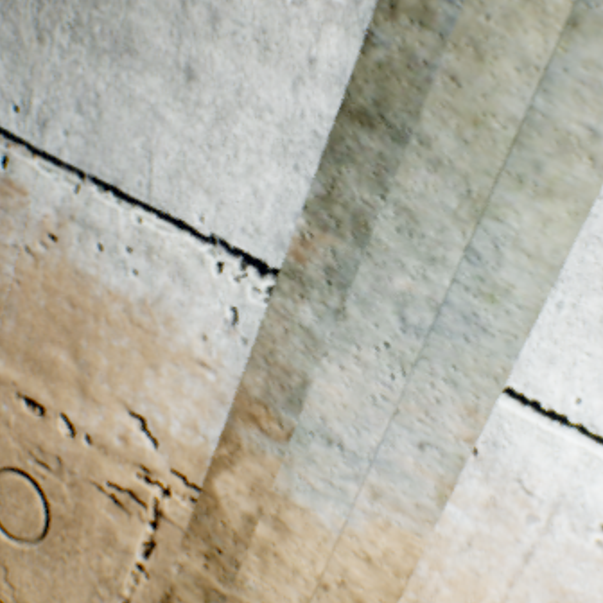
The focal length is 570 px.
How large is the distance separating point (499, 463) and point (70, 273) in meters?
0.58

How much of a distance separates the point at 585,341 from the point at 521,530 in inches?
8.7

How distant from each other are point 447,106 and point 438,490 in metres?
0.39

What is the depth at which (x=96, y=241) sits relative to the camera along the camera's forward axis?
77cm

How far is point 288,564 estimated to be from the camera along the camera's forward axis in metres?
0.67

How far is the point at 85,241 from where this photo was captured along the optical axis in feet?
2.56

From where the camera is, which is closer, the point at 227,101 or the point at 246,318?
the point at 227,101

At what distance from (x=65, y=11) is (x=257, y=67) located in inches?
10.5

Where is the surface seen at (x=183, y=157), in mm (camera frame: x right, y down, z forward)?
(-132, -171, 688)

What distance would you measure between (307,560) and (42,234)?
0.52 m

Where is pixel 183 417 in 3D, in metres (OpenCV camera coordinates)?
(-0.14, 0.14, 0.77)

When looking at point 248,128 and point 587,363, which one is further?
point 248,128

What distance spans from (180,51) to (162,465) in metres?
0.52

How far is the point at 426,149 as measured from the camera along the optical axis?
497mm

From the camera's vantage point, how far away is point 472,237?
1.70 feet

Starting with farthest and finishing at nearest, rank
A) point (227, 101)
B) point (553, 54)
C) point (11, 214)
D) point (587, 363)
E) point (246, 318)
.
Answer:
1. point (11, 214)
2. point (246, 318)
3. point (227, 101)
4. point (587, 363)
5. point (553, 54)

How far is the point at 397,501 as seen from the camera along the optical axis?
62cm

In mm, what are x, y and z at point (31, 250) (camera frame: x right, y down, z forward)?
(-345, -73, 823)

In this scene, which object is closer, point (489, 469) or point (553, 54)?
point (553, 54)

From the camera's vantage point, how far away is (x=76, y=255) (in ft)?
2.60

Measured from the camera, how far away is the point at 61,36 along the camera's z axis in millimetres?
725

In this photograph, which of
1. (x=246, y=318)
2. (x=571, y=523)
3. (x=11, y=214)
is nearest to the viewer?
(x=571, y=523)

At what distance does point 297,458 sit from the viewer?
2.09 feet
